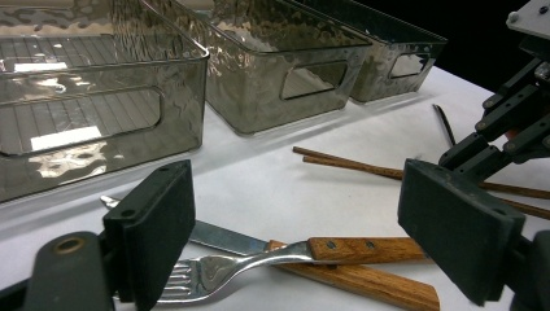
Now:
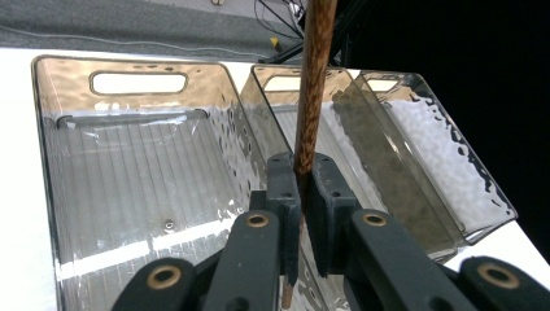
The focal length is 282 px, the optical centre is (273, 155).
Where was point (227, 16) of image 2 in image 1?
hidden
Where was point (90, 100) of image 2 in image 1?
out of view
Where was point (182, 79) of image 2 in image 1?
out of view
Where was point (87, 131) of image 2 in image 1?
out of view
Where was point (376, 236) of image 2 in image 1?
on the gripper
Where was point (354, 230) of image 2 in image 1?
on the gripper
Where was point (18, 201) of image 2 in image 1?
out of view
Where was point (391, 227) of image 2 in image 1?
on the gripper
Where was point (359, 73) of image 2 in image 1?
out of view
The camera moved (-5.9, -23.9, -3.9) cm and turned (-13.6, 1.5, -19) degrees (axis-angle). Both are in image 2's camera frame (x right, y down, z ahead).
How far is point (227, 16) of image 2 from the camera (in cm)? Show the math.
Same point in image 1: hidden, so can't triangulate
Estimated depth ≈ 147.4 cm
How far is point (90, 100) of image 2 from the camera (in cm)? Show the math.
Same point in image 1: out of view, so can't triangulate
Estimated depth ≈ 27.2 cm
